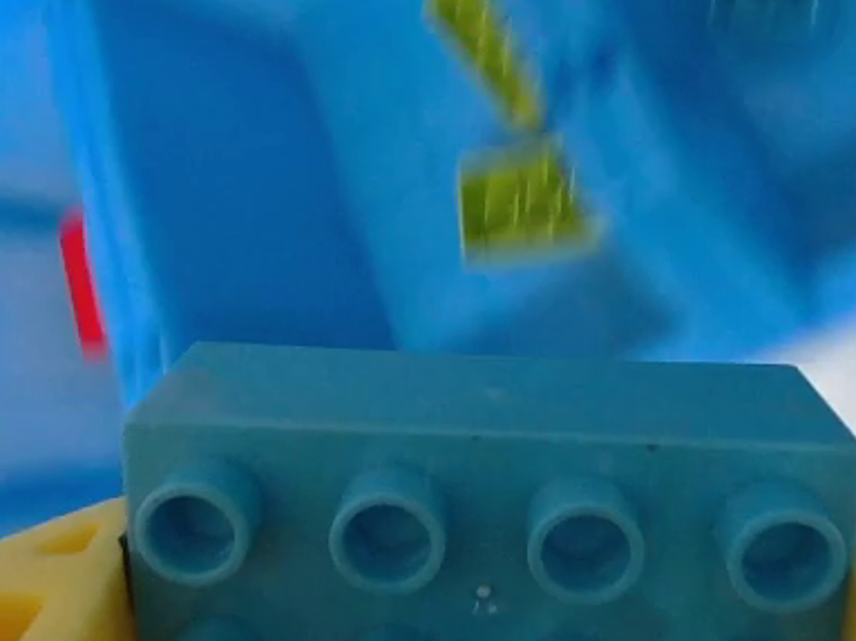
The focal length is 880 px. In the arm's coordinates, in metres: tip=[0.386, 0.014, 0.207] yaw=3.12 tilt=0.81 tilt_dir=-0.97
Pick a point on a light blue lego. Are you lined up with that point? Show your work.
Light blue lego: at (582, 561)
Spot straight below the gripper: (484, 552)
Offset right in the image ≈ 0.017 m
Offset up in the image ≈ 0.002 m
Image right, in the arm's axes = (cos(yaw), sin(yaw)) = (cos(3.12), sin(3.12)) = (-1.000, 0.022)
Image up, in the arm's axes = (-sin(yaw), cos(yaw)) = (-0.022, -1.000)
Move = offset right · image right + offset up · image up = 0.017 · (-1.000, 0.022) + 0.002 · (-0.022, -1.000) = (-0.017, -0.002) m
Goal = tip + move = (0.386, 0.014) + (-0.017, -0.002) = (0.369, 0.012) m
Distance to move = √((-0.017)² + (-0.002)²) = 0.017 m
Lined up (within 0.02 m)? 0.017 < 0.02, so yes
